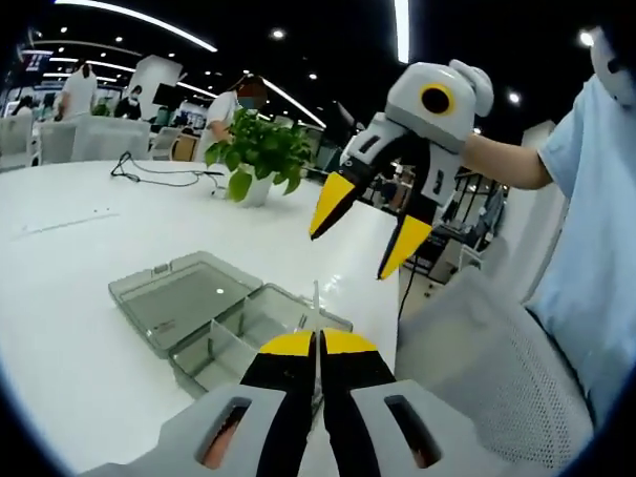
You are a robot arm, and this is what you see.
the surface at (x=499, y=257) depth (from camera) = 174 cm
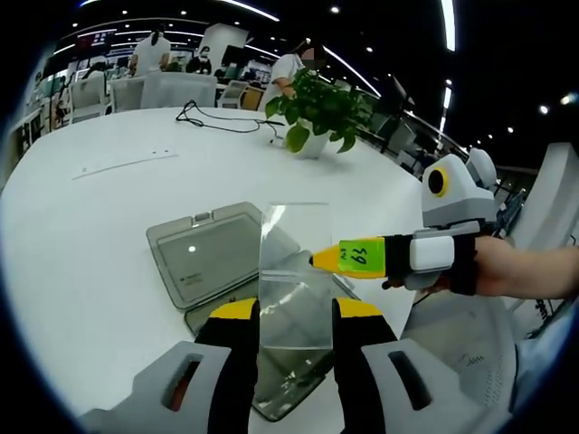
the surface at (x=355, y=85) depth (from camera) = 420 cm
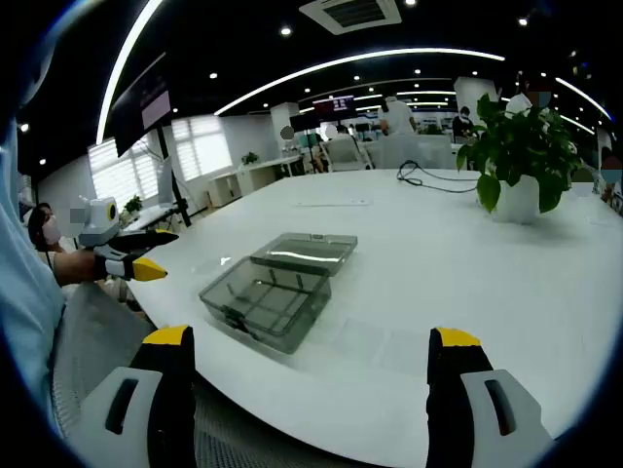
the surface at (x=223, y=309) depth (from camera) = 23 cm
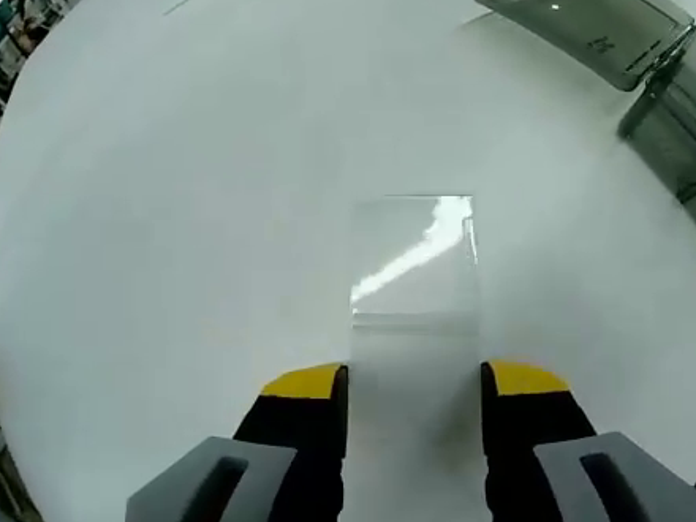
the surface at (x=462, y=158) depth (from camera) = 14 cm
